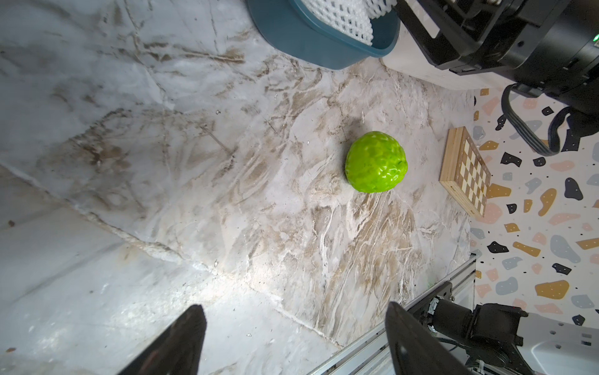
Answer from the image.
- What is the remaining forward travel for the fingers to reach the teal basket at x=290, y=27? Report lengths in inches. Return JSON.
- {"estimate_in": 6.3}
